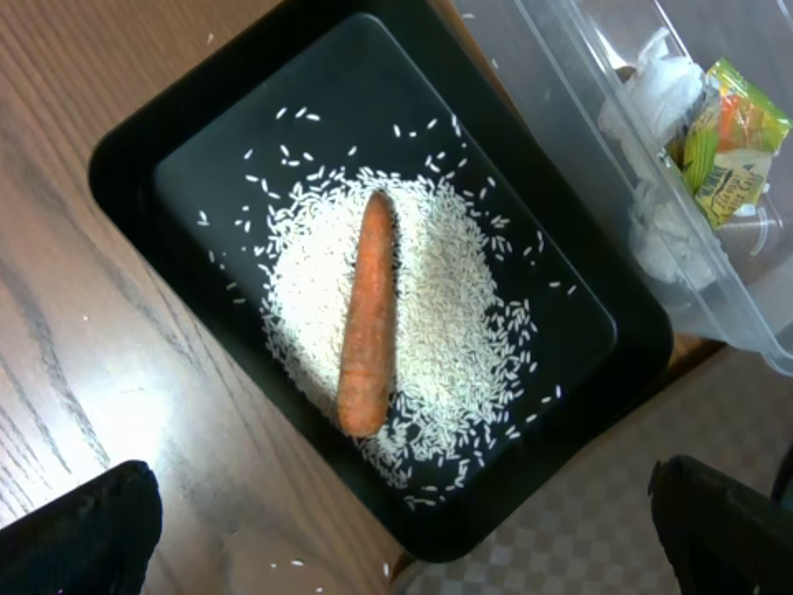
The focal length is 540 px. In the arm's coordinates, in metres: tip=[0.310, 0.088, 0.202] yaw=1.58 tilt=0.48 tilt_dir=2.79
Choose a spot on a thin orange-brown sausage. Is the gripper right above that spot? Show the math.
Thin orange-brown sausage: pixel (367, 366)
Going straight down, the gripper lands at: (331, 355)
Error right in the picture ≈ 0.017 m
Error up in the picture ≈ -0.003 m
Picture right, in the arm's axes = (cos(yaw), sin(yaw)) = (cos(1.58), sin(1.58)) = (-0.009, 1.000)
Picture up, in the arm's axes = (-sin(yaw), cos(yaw)) = (-1.000, -0.009)
Move = error right × picture right + error up × picture up = 0.017 × (-0.009, 1.000) + (-0.003) × (-1.000, -0.009) = (0.003, 0.017) m
Target = tip + move = (0.310, 0.088) + (0.003, 0.017) = (0.313, 0.105) m
Length of the move = √(0.003² + 0.017²) = 0.017 m
Lined up (within 0.02 m)? 0.017 < 0.02, so yes
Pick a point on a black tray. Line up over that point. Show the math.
Black tray: pixel (359, 58)
Going straight down, the gripper lands at: (331, 355)
Error right in the picture ≈ 0.014 m
Error up in the picture ≈ 0.166 m
Picture right, in the arm's axes = (cos(yaw), sin(yaw)) = (cos(1.58), sin(1.58)) = (-0.009, 1.000)
Picture up, in the arm's axes = (-sin(yaw), cos(yaw)) = (-1.000, -0.009)
Move = error right × picture right + error up × picture up = 0.014 × (-0.009, 1.000) + 0.166 × (-1.000, -0.009) = (-0.166, 0.013) m
Target = tip + move = (0.310, 0.088) + (-0.166, 0.013) = (0.144, 0.101) m
Length of the move = √((-0.166)² + 0.013²) = 0.167 m
Already lined up (within 0.02 m)? 0.167 ≥ 0.02, so no
